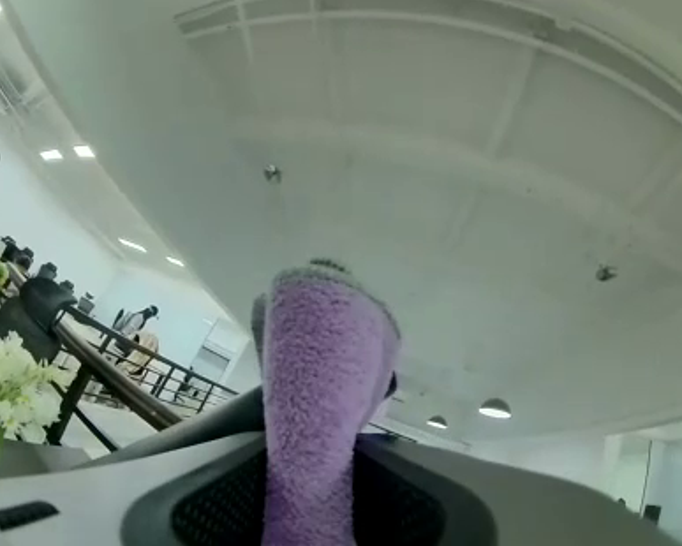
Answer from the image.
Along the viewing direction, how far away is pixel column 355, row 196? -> Estimated at 3.091m.
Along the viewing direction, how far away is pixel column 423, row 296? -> Estimated at 4.087m.
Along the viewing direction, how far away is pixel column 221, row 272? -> Estimated at 3.663m.
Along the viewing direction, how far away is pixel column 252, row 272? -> Estimated at 4.128m.
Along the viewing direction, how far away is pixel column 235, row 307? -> Estimated at 4.358m.
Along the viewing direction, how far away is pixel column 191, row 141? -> Estimated at 2.328m.
